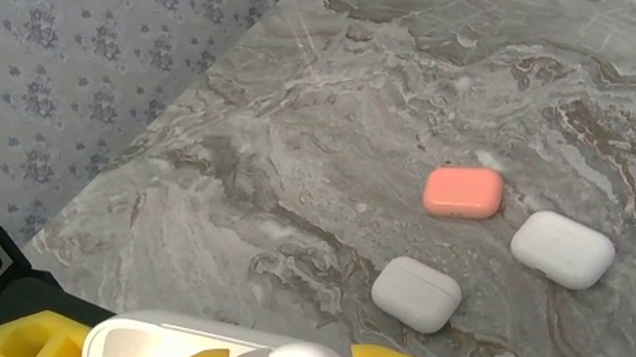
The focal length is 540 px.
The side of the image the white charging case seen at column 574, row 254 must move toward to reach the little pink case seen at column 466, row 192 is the left.
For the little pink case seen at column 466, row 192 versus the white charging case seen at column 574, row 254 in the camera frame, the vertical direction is up.
